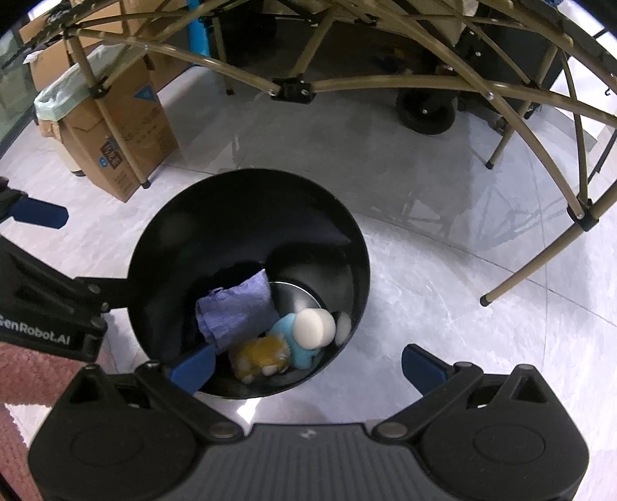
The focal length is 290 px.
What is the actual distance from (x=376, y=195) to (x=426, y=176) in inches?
6.21

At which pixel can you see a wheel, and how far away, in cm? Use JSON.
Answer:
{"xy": [426, 110], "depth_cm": 61.8}

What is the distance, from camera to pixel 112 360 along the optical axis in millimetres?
460

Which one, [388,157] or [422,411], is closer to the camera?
[422,411]

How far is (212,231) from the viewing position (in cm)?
33.3

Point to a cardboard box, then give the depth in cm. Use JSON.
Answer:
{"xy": [142, 119], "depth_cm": 51.4}

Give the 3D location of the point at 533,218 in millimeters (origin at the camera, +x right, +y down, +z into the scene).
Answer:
(621, -165, 607)

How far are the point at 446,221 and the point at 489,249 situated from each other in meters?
0.123

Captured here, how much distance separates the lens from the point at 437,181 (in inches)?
24.95

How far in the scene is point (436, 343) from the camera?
19.12 inches

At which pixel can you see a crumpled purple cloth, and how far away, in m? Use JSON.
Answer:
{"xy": [235, 308], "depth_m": 0.409}

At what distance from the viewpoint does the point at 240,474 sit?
42 mm

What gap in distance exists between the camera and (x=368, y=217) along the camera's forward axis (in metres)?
0.587

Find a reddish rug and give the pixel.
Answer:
(27,370)

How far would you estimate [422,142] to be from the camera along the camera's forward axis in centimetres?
68.7

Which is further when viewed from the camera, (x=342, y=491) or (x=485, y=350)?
(x=485, y=350)

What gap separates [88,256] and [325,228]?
61.3 centimetres

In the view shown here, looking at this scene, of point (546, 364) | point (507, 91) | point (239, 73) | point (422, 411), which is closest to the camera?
point (422, 411)

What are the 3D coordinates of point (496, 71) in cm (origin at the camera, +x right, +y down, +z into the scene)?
(49.6, -55.1, 49.0)

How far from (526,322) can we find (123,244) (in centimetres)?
93.3

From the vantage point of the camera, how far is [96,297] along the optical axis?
10.8 centimetres
